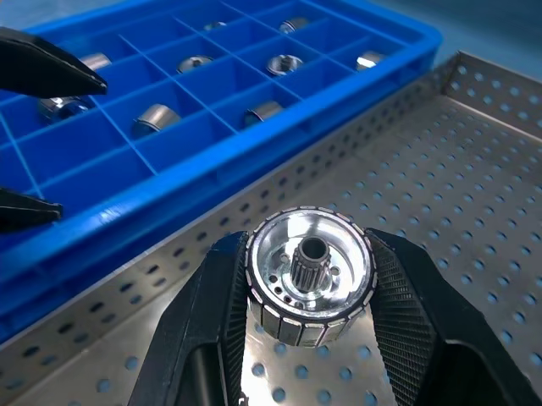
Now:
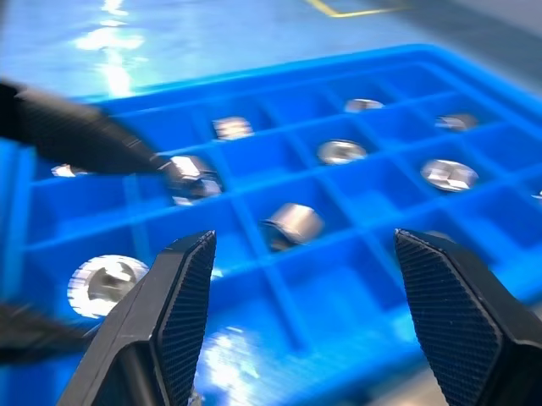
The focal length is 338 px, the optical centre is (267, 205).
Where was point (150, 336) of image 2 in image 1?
on the gripper
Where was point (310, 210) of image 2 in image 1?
[167, 106]
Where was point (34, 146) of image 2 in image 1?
out of view
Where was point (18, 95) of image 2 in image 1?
out of view
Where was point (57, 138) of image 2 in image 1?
out of view
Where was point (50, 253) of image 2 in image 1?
out of view
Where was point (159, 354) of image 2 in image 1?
on the gripper
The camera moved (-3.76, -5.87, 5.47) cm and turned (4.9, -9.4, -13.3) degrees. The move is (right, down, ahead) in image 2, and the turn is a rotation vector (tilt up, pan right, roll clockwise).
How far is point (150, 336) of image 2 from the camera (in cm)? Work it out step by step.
Match in image 1: it moves with the camera, so can't triangulate
Depth by eye ≈ 6.0 cm
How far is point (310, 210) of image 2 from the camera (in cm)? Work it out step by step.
Match in image 1: (167, 106)
Lens distortion: small
Without the rotation = (167, 106) rotated by (-4.9, 9.4, 13.3) degrees = (247, 126)
Disparity in y = 126 - 210 = -84 px
Pixels from centre = 126 - 205 = -79 px
Depth = (focal length · move down - pixels from centre · move ahead) / disparity = (338 · (-5.87) - (-79) · 5.47) / (-84) = (-1984.06 - (-432.13)) / (-84) = -1551.93 / (-84) = 18.5 cm
